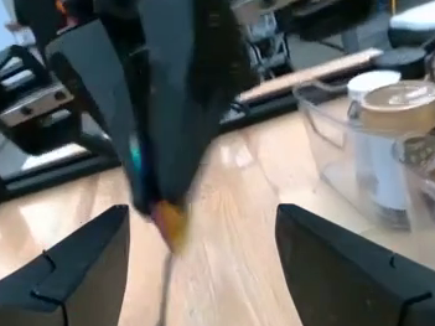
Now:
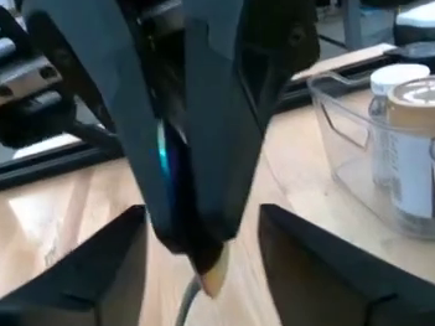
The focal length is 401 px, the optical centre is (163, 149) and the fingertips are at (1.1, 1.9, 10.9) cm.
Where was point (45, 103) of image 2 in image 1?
[57, 118]
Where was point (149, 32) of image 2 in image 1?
[138, 62]
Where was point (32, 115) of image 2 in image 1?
[48, 128]
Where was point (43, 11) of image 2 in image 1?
[61, 53]
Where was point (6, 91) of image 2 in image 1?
[28, 110]
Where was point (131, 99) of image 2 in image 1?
[122, 115]
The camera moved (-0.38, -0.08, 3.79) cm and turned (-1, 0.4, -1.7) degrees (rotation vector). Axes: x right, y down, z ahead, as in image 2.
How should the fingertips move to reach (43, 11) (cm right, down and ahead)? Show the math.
In image 1: (61, 53)
Lens distortion: small
Without the rotation = (61, 53) rotated by (1, -0.4, 1.7) degrees = (61, 42)
Disparity in y = 42 - 11 = 31 px
Pixels from centre = 42 - 149 = -107 px
Depth = (focal length × move down - pixels from centre × move ahead) / disparity = (401 × (-0.08) - (-107) × 3.79) / 31 = (-32.08 - (-405.53)) / 31 = 373.45 / 31 = 12.0 cm
Right of the camera = (x - centre x) × depth / focal length = (43 - 163) × 12.0 / 401 = -3.6 cm
Down from the camera = (y - centre y) × depth / focal length = (11 - 149) × 12.0 / 401 = -4.1 cm
From the fingertips = (right, down, depth) - fingertips = (-3.6, -4.1, 12.0) - (1.1, 1.9, 10.9) = (-4.7, -6.0, 1.1) cm
Between the fingers? no
